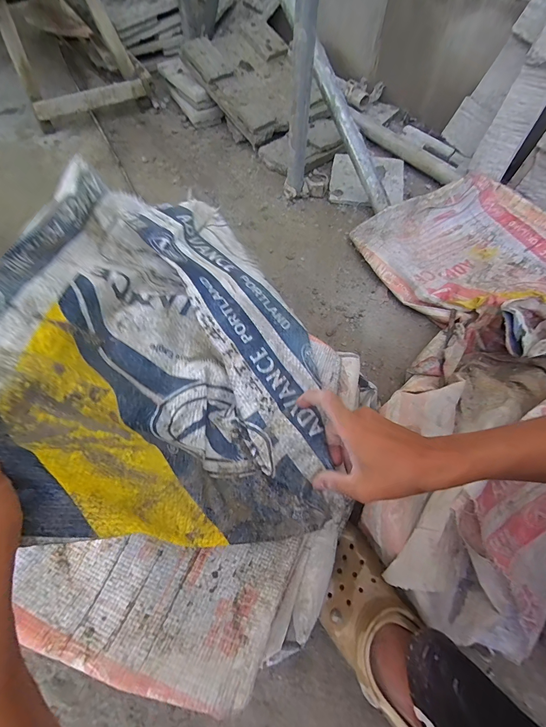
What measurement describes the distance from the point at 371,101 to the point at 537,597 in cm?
145.7

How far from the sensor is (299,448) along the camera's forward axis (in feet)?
1.193

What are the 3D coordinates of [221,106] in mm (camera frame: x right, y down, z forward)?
(-170, -855, 1063)

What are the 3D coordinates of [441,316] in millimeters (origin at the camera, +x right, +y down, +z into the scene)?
(362, -101, 690)

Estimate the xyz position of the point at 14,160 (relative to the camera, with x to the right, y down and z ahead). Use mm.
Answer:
(-857, -674, 1062)

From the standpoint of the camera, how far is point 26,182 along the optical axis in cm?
102.6

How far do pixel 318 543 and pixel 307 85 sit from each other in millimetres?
898

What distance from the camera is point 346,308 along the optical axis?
0.752 metres

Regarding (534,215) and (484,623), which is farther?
(534,215)

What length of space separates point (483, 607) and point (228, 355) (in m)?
0.482

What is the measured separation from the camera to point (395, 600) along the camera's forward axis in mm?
425

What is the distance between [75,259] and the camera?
0.357 m

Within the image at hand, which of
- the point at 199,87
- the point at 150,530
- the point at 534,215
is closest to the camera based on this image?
the point at 150,530

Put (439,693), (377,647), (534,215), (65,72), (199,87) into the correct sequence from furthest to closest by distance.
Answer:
(65,72), (199,87), (534,215), (377,647), (439,693)

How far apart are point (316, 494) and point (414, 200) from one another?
0.831 metres

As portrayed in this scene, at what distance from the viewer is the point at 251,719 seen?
1.354ft

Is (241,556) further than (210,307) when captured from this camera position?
No

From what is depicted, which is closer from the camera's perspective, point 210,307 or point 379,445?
point 379,445

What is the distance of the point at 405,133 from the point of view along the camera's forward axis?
3.314ft

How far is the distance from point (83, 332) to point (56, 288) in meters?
0.046

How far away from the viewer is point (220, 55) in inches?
41.95

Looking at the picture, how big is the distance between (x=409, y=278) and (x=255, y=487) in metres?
0.611

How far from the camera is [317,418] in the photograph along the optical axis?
37.7 centimetres
